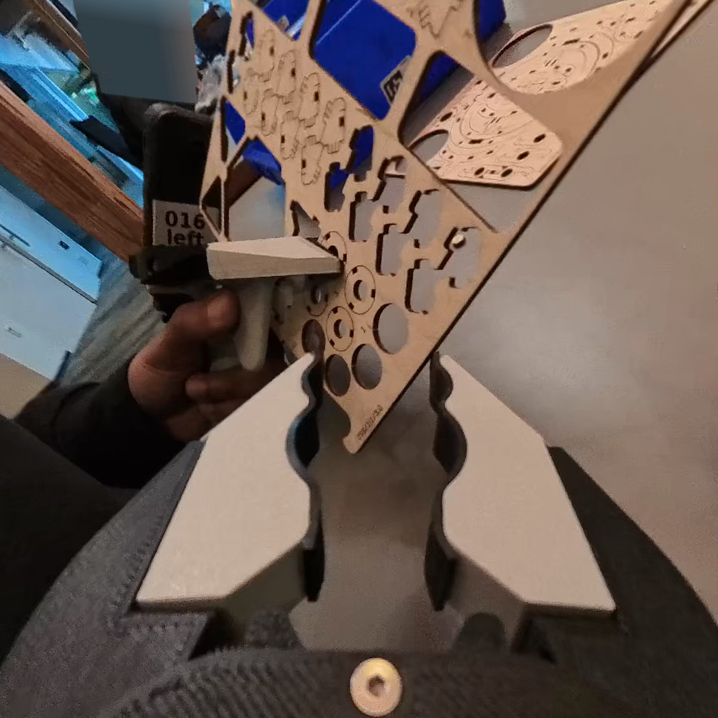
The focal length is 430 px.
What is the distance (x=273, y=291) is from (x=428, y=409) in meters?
0.094

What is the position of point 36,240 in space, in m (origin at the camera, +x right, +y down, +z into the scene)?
(-3.650, -1.317, 5.163)

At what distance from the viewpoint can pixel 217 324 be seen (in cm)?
20.5

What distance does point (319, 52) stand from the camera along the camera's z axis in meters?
0.393

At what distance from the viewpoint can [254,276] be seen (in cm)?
18.2

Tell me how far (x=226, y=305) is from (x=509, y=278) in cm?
14.5

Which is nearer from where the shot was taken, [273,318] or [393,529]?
[393,529]

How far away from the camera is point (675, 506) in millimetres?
123

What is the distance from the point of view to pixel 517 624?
60 millimetres

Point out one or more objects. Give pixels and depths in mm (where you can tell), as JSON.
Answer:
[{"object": "grey table", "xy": [640, 270], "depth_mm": 182}, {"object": "laser-cut plywood sheet", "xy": [420, 160]}]

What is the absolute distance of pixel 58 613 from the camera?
6.0cm

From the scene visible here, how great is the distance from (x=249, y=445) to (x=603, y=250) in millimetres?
191

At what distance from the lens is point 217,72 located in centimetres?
125.1

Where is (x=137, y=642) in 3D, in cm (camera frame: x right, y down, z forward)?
(-3.0, 3.9, 5.6)

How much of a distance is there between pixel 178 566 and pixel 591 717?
60 millimetres

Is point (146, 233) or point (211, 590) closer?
point (211, 590)

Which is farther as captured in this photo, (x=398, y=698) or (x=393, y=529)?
(x=393, y=529)

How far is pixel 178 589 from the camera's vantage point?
0.206 feet
